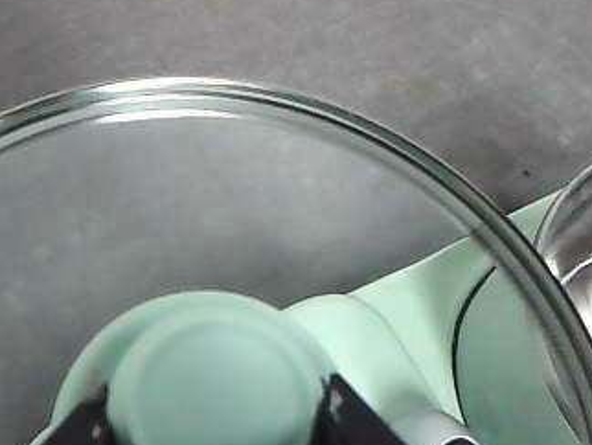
Q1. What depth does the camera see the spot at column 344, row 239 at? Measure in cm. Digits only.
A1. 42.8

Q2. how far away is the spot at column 100, row 412 from the camera in this shot
Measure in cm. Digits only.
A2. 10.8

Q3. Give me the range from the camera to the spot at column 89, row 249. Measure in cm. Digits only.
A3. 43.4

Q4. Could you estimate how far the spot at column 429, row 427 is from the camera? Measure in cm. Digits only.
A4. 30.4

Q5. The spot at column 223, row 19 — depth? Measure in cm. Digits only.
A5. 51.4

Q6. depth of the spot at column 287, row 265
Measure in cm. Digits only.
A6. 42.7

Q7. need distance the spot at column 89, row 249 to the spot at column 344, row 239
Measure in cm. Digits only.
A7. 13.4

Q8. need distance the spot at column 223, row 19 to the spot at column 100, row 412
Measure in cm. Digits only.
A8. 43.4

